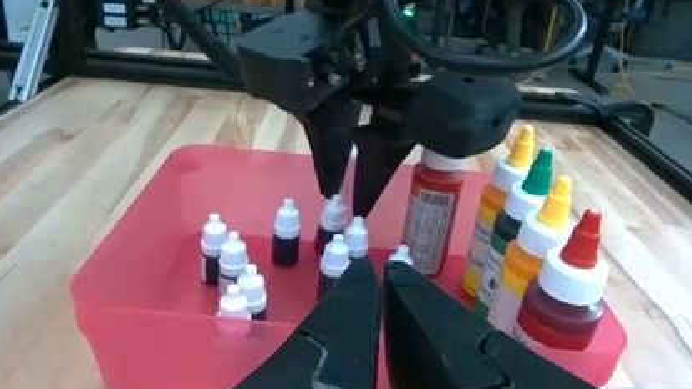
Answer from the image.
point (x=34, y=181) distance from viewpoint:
459mm.
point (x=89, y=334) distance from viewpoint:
241mm.
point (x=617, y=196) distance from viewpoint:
553mm.
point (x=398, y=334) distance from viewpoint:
89mm.
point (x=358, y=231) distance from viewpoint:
361mm.
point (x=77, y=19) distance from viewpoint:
721mm.
